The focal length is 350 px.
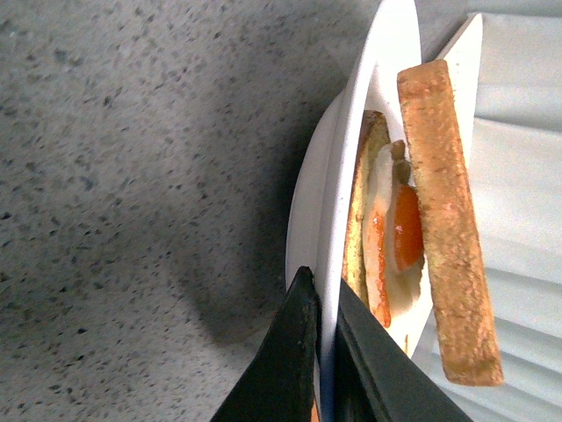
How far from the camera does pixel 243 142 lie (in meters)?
0.131

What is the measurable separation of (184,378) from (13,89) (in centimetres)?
11.4

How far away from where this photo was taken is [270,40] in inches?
5.17

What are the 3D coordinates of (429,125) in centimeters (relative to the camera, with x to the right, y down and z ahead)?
(5.3, -3.3, 12.5)

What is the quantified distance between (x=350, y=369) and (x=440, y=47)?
1.174 ft

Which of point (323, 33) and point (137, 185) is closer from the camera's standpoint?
point (137, 185)

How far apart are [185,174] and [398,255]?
87 millimetres

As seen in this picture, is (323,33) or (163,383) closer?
(163,383)

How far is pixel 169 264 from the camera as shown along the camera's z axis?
11.7cm

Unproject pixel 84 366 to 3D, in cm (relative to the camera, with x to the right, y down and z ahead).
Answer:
(-5.8, 4.4, 10.3)

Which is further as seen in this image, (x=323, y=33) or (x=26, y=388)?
(x=323, y=33)

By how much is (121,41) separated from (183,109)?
2.5cm

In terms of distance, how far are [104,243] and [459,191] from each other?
115 millimetres

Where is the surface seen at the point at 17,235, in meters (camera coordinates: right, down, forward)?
(-0.061, 0.004, 0.080)

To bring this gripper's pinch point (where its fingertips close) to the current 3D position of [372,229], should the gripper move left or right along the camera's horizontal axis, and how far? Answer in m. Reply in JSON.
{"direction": "right", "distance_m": 0.026}

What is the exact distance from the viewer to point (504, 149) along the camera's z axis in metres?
0.462

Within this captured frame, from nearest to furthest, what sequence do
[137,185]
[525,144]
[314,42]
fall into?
[137,185] < [314,42] < [525,144]

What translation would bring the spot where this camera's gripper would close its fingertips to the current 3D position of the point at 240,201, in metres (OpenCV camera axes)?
(-0.025, -0.027, 0.036)

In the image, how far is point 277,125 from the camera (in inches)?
5.70

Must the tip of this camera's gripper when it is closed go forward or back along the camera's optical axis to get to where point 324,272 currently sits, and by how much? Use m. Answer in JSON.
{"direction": "back", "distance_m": 0.023}

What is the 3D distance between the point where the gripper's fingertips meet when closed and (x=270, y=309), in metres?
0.079

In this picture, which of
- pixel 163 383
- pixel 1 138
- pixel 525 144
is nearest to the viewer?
pixel 1 138

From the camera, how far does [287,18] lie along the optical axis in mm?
136

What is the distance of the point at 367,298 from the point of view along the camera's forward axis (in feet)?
0.443

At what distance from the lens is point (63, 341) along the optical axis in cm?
9.6

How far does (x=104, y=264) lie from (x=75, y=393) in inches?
1.58

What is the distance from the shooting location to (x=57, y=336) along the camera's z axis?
0.094 metres
